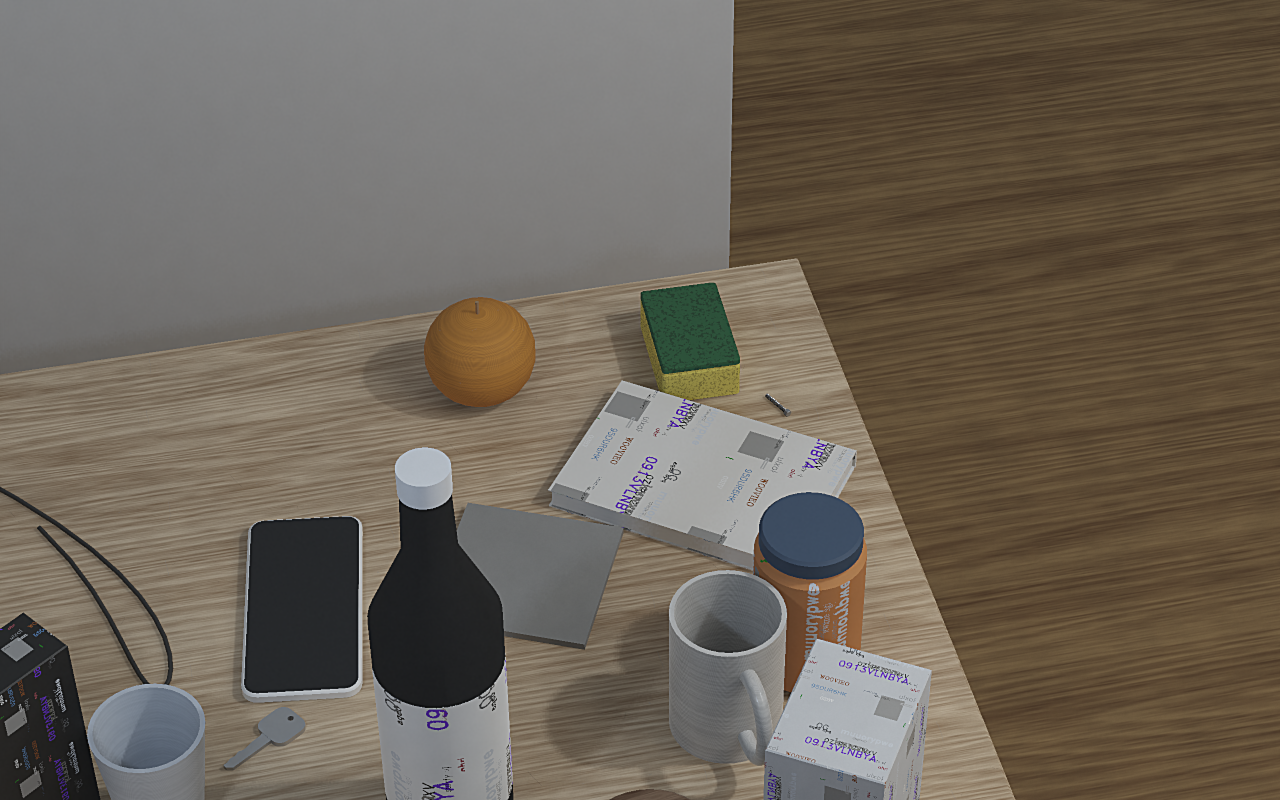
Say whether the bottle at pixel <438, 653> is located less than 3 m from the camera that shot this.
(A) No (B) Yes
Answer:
(B) Yes
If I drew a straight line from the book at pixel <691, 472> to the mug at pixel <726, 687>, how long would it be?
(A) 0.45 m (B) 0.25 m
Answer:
(B) 0.25 m
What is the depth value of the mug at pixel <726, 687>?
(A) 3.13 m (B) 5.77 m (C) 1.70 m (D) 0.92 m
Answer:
(C) 1.70 m
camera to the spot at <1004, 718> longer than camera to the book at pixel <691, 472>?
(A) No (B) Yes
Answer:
(B) Yes
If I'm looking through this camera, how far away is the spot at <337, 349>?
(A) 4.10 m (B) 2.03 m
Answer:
(B) 2.03 m
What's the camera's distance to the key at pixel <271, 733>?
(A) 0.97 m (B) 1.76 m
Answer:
(B) 1.76 m
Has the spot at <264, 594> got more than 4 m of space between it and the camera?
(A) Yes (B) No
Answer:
(B) No
